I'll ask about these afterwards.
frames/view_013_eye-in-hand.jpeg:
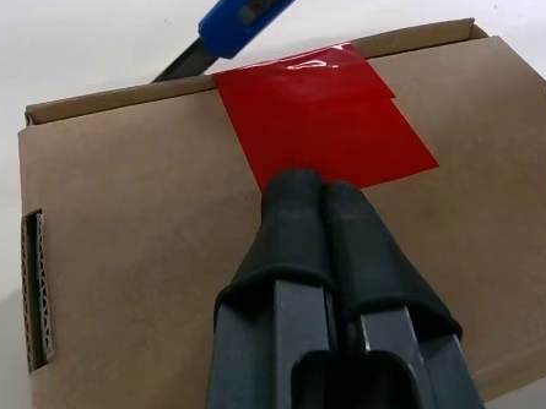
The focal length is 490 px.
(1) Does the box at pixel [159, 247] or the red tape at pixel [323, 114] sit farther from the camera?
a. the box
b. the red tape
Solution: b
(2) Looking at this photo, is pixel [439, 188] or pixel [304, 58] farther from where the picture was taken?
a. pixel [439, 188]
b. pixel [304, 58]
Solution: b
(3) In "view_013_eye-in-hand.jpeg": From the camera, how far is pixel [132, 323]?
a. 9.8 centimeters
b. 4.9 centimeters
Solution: a
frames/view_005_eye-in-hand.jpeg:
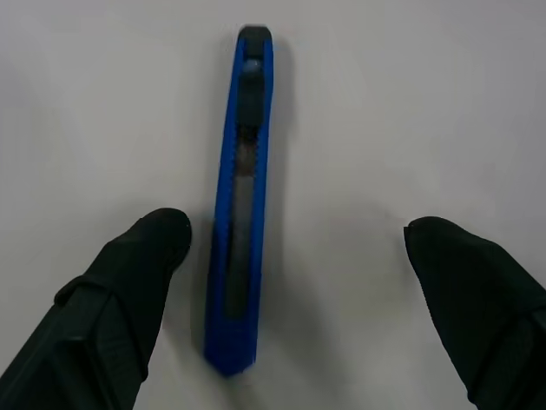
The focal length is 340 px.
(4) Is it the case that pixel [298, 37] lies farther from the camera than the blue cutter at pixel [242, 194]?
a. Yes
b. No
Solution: a
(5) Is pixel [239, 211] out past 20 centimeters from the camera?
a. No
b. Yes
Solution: a
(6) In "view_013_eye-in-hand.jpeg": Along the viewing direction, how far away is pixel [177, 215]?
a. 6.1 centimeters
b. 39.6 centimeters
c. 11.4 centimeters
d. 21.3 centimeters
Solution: c
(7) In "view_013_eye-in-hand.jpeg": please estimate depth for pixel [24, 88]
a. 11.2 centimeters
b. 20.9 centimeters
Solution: b
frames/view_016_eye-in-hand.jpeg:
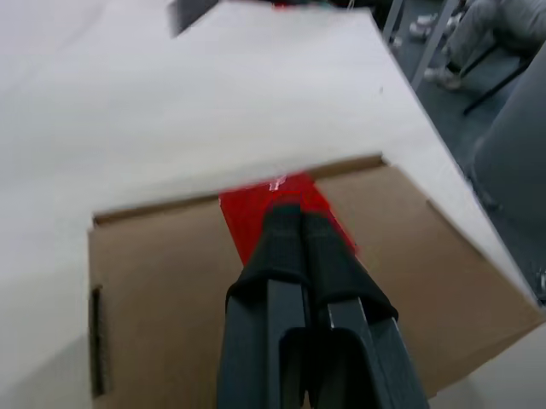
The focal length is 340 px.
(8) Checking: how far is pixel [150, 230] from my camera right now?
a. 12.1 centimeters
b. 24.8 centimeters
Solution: a
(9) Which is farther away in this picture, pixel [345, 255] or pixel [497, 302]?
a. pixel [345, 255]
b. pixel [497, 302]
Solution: b
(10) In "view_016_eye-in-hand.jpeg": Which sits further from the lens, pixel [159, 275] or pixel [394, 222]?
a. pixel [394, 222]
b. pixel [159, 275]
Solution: a
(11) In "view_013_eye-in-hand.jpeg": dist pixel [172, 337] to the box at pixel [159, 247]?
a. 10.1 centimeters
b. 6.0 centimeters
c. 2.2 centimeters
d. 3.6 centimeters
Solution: c
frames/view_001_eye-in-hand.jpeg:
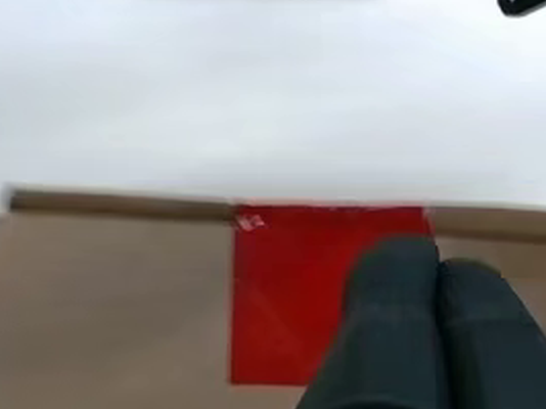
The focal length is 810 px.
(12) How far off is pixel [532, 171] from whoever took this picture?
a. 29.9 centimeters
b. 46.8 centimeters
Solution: a
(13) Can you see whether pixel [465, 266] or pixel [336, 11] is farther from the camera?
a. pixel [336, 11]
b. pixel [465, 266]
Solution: a
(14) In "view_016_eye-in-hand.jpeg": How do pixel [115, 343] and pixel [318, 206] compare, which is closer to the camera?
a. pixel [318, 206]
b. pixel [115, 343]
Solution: b
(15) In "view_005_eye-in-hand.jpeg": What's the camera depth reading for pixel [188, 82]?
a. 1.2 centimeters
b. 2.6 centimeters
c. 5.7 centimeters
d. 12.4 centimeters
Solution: d
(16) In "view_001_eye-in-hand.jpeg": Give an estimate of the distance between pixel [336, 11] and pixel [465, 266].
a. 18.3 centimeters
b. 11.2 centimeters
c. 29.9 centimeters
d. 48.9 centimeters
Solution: c
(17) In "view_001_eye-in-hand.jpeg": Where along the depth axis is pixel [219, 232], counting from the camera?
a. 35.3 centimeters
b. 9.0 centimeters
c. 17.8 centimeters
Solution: c
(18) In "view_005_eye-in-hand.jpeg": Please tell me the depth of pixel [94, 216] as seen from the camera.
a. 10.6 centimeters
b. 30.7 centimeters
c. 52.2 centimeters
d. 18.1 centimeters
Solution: a
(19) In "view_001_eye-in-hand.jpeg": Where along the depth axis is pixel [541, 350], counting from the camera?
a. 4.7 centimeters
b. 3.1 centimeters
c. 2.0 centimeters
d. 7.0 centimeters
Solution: d
